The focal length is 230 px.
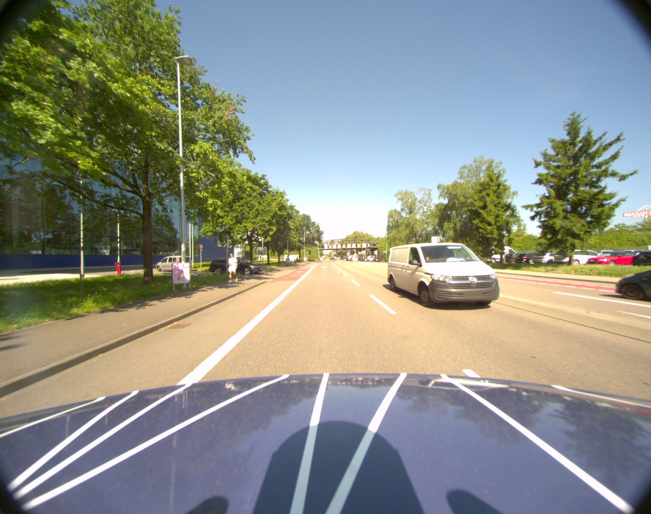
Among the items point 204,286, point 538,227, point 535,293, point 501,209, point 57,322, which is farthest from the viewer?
point 501,209

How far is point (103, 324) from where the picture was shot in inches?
225

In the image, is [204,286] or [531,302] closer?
[531,302]

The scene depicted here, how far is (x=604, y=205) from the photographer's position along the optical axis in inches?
711

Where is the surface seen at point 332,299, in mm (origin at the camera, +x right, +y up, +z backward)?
(224, -1567, -8917)

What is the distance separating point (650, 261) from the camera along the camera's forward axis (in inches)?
706

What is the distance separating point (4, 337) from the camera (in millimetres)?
4625

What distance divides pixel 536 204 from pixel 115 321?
29.3 m

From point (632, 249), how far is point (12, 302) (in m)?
82.6

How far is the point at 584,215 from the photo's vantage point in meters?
18.8

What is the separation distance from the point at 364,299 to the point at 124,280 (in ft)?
55.6

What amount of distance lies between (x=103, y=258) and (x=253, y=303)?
37142mm

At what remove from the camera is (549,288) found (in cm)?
1141

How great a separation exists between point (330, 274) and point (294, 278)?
153 inches

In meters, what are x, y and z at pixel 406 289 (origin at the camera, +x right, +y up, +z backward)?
(2.83, -1.07, -8.12)

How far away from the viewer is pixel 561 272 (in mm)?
19143

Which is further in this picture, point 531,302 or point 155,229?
point 155,229

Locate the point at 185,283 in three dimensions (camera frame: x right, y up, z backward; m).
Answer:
(-6.21, -1.06, -10.04)

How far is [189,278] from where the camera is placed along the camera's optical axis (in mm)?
10118

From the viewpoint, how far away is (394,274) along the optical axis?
9.08 metres

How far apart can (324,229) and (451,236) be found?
44.3m

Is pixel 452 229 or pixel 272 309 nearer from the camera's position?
pixel 272 309

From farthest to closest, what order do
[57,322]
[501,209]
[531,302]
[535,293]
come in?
[501,209], [535,293], [531,302], [57,322]
